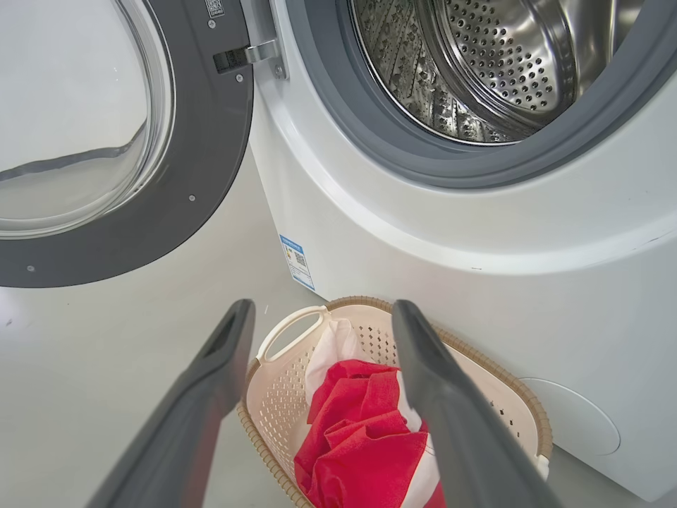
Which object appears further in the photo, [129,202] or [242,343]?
[129,202]

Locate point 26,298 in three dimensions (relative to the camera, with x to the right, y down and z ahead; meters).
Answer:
(-0.859, 0.118, 0.863)

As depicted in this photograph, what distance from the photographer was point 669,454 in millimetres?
309

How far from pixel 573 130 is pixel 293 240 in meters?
0.46

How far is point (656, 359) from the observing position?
0.912ft

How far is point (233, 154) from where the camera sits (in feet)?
1.50

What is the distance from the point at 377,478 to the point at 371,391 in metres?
0.09

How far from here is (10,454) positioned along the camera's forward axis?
51.3 centimetres

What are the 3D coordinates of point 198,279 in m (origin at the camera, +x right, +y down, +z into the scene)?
(-0.354, 0.064, 0.843)

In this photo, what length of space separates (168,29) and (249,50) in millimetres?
90

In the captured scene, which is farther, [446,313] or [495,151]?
[446,313]

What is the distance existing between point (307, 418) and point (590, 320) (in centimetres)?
36.6

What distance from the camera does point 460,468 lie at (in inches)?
2.40

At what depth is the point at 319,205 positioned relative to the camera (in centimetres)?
51.2

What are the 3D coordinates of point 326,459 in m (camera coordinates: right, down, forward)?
(-0.013, 0.225, 0.359)

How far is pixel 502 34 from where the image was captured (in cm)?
62.4

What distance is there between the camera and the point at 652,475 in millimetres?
334

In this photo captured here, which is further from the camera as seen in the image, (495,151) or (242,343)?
(495,151)

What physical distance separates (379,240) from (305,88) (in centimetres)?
20.8

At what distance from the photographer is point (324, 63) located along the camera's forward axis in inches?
15.83

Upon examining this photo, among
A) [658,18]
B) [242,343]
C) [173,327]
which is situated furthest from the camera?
[173,327]

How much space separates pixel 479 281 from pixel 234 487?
1.357 ft

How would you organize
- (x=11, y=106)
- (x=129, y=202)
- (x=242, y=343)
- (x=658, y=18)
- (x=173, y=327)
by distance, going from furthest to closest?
(x=173, y=327) → (x=129, y=202) → (x=11, y=106) → (x=658, y=18) → (x=242, y=343)
